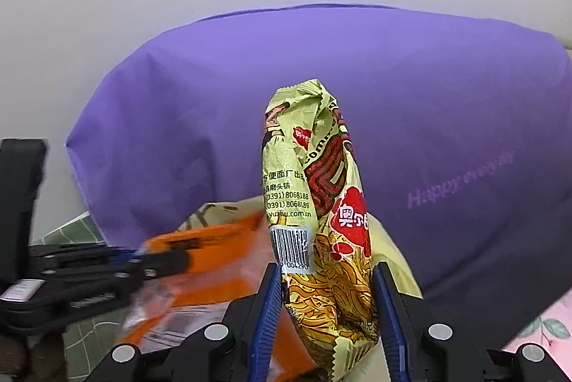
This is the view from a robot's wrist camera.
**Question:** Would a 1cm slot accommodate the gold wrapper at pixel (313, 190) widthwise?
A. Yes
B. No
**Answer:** B

